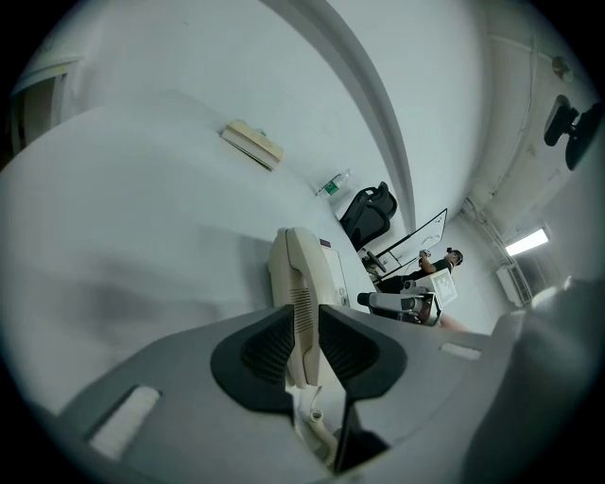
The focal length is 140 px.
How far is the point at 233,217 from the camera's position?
0.236 m

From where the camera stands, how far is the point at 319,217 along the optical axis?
59.7 centimetres

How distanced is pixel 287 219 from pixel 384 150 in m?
1.189

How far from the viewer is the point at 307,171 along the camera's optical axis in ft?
3.254

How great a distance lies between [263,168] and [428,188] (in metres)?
1.946

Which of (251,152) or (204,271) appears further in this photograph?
(251,152)

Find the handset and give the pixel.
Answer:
(317,274)

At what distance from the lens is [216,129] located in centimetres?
36.8

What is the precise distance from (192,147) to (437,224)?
2.316 metres

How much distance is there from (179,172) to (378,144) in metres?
1.296

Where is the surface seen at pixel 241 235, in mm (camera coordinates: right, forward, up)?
(-106, 228, 6)

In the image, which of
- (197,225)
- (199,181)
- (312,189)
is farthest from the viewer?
(312,189)

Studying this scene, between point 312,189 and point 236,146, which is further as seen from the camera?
point 312,189

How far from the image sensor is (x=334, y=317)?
8.0 cm

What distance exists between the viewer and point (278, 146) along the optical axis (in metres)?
0.532

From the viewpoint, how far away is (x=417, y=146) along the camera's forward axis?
0.900m

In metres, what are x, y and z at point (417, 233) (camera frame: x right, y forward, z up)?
(1.378, 1.488, 0.081)

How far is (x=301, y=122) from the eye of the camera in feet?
2.322
